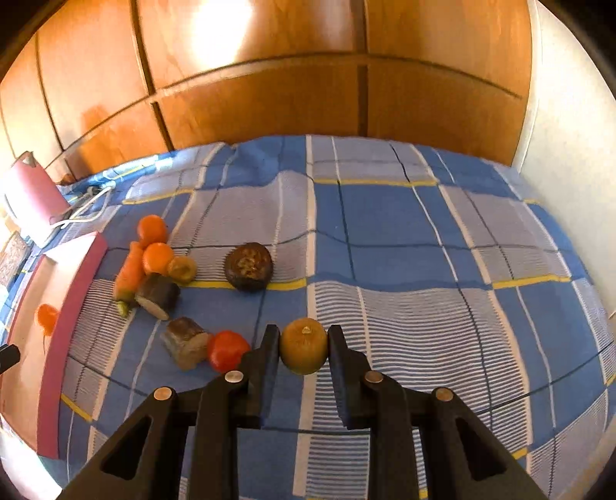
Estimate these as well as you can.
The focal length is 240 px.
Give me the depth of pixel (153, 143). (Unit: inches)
Roughly 15.1 in from the viewpoint.
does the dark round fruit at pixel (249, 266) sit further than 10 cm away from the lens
Yes
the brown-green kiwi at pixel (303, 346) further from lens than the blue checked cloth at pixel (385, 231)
No
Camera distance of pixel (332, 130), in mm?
I'd say 377 mm.
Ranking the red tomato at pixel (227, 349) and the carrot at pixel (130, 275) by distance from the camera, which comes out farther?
the carrot
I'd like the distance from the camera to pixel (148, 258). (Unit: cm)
Approximately 19.4 cm.
